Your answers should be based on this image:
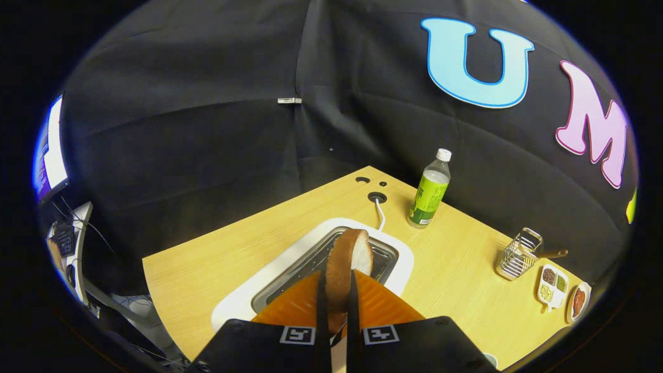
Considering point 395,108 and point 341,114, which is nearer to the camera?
point 395,108

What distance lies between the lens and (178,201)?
1.855 feet

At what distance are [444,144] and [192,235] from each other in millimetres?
930

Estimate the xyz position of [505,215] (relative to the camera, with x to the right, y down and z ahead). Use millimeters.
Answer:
(504, 94, 434)

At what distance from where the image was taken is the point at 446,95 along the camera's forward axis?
456 mm

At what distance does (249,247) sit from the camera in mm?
374

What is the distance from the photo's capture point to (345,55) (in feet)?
2.054

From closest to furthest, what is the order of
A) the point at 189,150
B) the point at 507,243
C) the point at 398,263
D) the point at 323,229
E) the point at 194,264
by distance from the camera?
the point at 398,263, the point at 323,229, the point at 194,264, the point at 507,243, the point at 189,150

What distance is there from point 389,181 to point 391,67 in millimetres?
432

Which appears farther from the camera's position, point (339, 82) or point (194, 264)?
point (339, 82)

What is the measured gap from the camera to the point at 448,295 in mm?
275

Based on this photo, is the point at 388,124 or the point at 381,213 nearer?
the point at 381,213

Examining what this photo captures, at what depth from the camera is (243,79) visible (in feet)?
1.904

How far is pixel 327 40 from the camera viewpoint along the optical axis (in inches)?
25.04

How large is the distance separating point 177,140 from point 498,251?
0.980 meters

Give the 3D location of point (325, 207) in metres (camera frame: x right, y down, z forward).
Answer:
(-0.014, 0.059, 0.505)

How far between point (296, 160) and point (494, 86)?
2.726ft

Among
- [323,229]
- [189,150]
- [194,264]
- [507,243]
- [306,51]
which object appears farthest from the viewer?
[306,51]

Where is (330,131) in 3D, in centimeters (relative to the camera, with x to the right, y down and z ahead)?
(-0.4, -25.5, 81.7)

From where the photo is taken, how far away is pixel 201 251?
1.137 feet

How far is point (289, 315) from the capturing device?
79mm

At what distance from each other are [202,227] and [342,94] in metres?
0.792

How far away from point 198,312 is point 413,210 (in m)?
0.500
